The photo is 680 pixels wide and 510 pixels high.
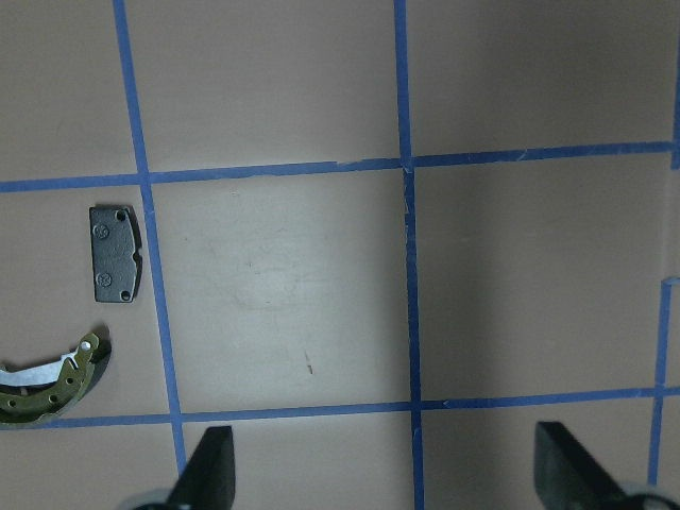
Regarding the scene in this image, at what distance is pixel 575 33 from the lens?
1.387ft

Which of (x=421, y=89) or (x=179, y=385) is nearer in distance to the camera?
(x=421, y=89)

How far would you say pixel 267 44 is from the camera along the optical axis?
426mm

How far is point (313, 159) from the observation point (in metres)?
0.445

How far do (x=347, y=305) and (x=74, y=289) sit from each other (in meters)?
0.262

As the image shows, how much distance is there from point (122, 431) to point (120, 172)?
0.261m

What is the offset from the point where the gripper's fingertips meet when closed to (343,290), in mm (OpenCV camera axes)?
(-12, -25, 310)

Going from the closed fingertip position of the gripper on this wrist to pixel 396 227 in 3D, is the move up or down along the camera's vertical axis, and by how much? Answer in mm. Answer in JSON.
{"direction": "up", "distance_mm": 84}

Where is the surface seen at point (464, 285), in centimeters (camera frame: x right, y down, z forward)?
(11.6, 2.7, 46.8)

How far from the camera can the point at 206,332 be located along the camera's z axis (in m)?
0.479

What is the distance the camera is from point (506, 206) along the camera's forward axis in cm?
45.3

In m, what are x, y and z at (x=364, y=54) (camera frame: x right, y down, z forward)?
(0.019, -0.175, 0.427)

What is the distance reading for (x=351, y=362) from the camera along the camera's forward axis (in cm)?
48.4

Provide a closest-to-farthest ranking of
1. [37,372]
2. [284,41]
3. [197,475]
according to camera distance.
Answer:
[197,475] → [284,41] → [37,372]

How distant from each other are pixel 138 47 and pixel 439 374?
408 mm

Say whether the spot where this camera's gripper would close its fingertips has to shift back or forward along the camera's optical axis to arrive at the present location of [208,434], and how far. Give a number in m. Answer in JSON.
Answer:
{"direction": "back", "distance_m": 0.022}

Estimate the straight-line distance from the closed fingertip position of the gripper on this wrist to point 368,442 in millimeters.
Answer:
365

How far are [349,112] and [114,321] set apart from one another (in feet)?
0.981

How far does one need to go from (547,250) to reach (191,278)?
33.6 cm

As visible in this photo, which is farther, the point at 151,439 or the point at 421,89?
the point at 151,439

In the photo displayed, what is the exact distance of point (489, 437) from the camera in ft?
1.638

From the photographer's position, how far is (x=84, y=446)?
50.4 centimetres

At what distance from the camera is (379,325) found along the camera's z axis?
1.564 ft

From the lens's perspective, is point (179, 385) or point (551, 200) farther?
point (179, 385)

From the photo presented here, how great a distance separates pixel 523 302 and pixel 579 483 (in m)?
0.373

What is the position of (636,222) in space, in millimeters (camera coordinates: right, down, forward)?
(272, -32, 455)

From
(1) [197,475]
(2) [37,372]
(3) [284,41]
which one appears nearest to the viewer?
(1) [197,475]
